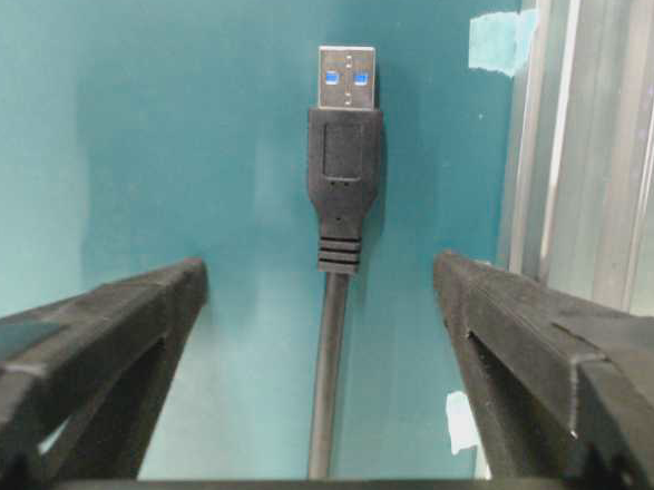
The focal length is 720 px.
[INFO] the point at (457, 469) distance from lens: 18.6 centimetres.
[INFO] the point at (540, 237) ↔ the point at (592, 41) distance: 3.8 centimetres.
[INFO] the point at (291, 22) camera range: 15.1 centimetres.
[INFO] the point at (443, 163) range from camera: 16.2 centimetres.
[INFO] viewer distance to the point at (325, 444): 18.0 centimetres.
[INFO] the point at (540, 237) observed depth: 14.4 centimetres.
